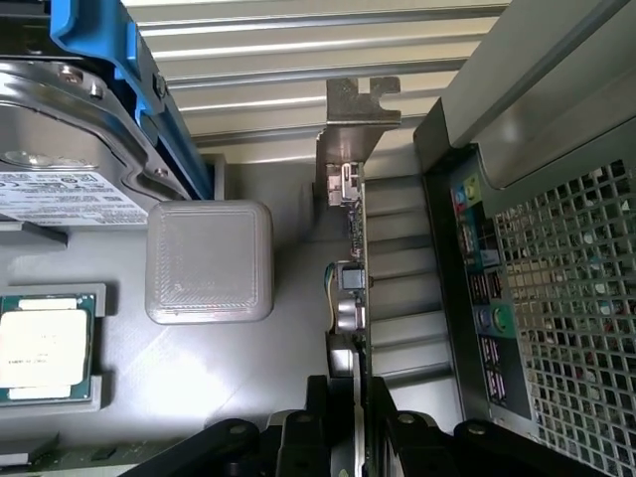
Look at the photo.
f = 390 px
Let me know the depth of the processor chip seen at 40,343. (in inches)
Depth: 7.7 in.
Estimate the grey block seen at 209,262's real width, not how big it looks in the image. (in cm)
Close to 2.9 cm.
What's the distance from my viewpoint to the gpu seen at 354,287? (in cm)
It's 13.3 cm away.
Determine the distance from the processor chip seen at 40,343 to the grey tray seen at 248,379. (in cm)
About 10.8 cm apart.
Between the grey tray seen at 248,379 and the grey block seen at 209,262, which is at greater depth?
It would be the grey tray.
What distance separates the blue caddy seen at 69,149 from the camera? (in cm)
I'd say 11.3 cm.
